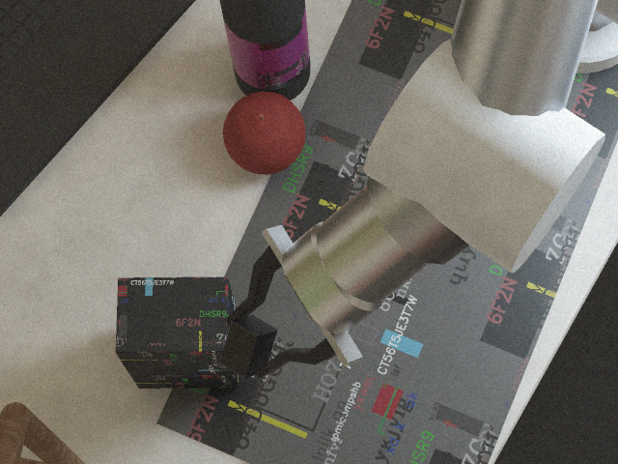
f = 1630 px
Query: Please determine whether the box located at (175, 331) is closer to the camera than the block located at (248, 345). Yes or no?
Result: No.
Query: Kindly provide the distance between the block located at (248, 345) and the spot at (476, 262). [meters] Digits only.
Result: 0.41
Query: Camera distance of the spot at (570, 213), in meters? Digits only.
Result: 1.57
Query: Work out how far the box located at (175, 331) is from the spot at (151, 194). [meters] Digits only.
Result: 0.24
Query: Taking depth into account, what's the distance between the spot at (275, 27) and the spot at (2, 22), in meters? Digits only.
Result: 0.34
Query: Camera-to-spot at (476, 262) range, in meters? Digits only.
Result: 1.56
